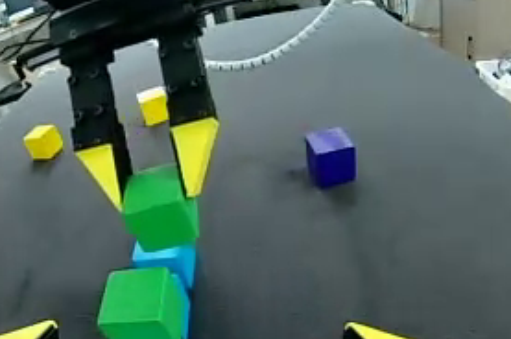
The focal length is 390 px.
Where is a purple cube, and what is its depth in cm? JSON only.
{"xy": [331, 146], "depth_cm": 26.6}
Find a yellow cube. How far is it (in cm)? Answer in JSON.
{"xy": [43, 140], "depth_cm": 41.5}
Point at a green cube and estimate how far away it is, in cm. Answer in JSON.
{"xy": [141, 312], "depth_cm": 16.0}
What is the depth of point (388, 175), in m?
0.27
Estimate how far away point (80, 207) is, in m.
0.34
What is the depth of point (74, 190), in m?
0.36
